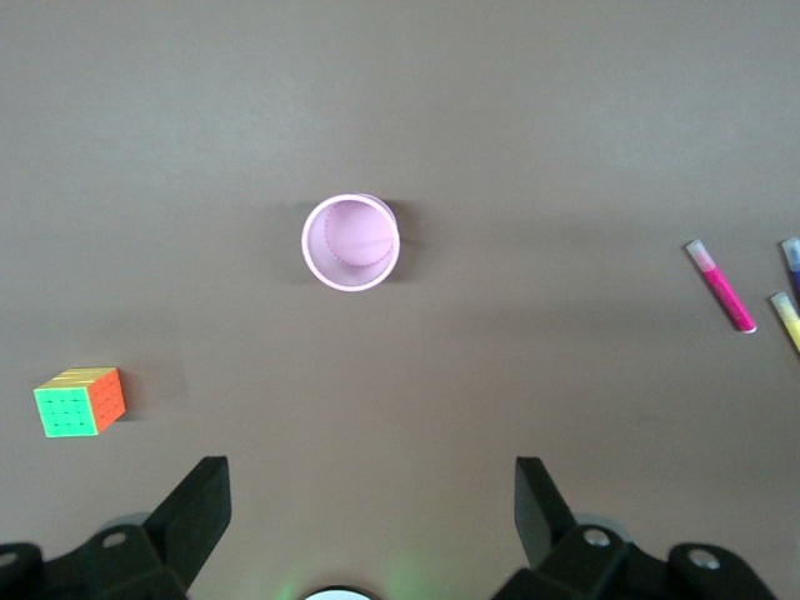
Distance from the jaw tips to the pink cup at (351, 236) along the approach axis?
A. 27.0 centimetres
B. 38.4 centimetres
B
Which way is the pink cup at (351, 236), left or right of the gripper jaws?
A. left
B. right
A
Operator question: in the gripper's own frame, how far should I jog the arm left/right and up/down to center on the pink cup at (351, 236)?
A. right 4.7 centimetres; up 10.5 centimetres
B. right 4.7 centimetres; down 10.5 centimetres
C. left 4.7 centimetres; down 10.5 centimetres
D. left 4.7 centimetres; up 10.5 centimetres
D
